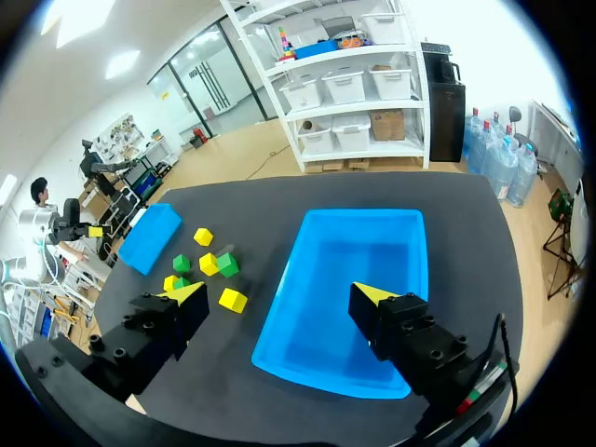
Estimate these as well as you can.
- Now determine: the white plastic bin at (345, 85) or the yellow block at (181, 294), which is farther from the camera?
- the white plastic bin
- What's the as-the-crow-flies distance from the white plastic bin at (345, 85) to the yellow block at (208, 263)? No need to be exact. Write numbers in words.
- one hundred thirty-four centimetres
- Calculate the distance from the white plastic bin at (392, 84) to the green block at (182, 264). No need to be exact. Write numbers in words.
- one hundred forty-five centimetres
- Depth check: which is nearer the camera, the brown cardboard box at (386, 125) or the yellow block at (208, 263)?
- the yellow block
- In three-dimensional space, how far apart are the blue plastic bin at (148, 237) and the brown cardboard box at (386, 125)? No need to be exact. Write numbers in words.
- one hundred sixty-three centimetres
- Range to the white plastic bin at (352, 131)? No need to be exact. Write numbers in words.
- one hundred thirty-two centimetres
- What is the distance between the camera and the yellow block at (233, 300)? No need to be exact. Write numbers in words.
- twenty-nine centimetres
